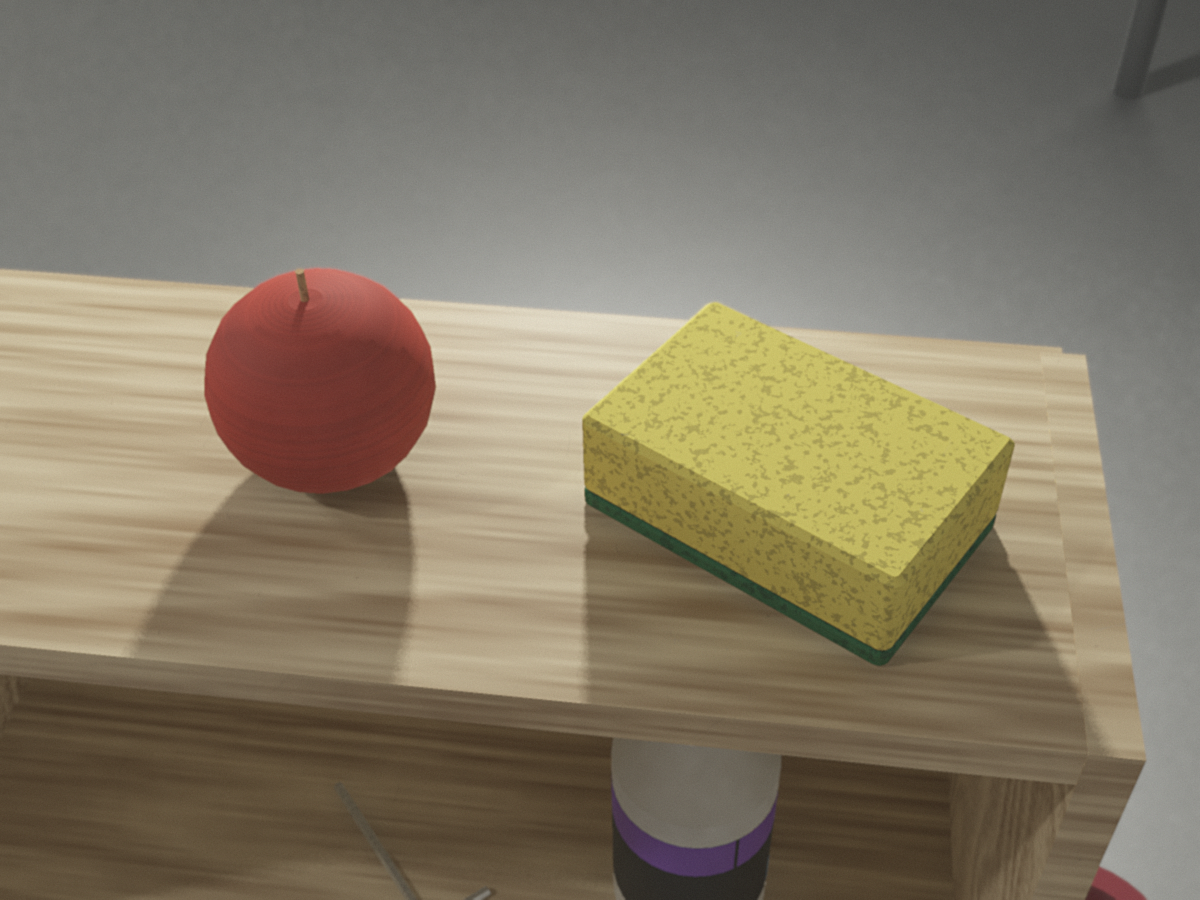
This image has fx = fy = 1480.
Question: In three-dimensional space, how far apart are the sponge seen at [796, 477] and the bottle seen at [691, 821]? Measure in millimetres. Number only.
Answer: 154

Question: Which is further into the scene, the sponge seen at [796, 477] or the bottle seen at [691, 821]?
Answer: bottle

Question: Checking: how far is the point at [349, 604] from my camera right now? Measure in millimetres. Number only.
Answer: 422

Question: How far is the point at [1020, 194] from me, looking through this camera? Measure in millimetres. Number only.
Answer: 1284

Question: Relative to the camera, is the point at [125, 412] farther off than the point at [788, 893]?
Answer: No.

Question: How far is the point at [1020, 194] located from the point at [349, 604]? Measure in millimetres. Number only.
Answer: 1002

